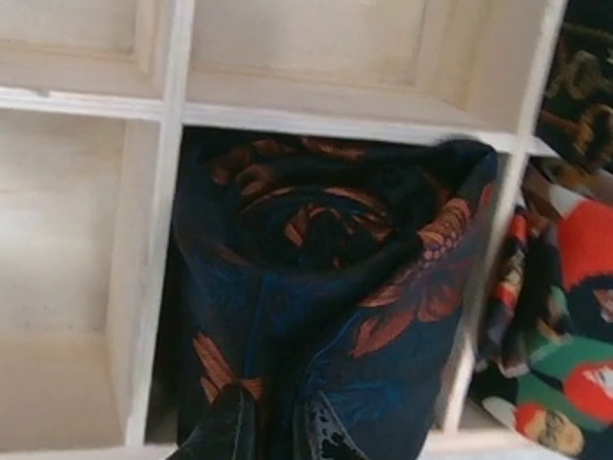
**From the camera, how far is the spot at <446, 4> in centimetres?**
Its depth is about 19.0 cm.

**From the camera, how far is the spot at <310, 237> in centimetres?**
That's 14.7 cm.

**Measure how far the spot at <446, 4> and the spot at <425, 27> are from each other. I need it in centimetres.**
About 1.0 cm, straight-line.

**How far is the spot at <0, 49> located from the spot at <333, 2> in centimetres?**
Best guess: 8.1 cm.

**Could you work out the distance between the spot at <310, 237> and the spot at <392, 204> in centimetres?**
Best guess: 1.9 cm.

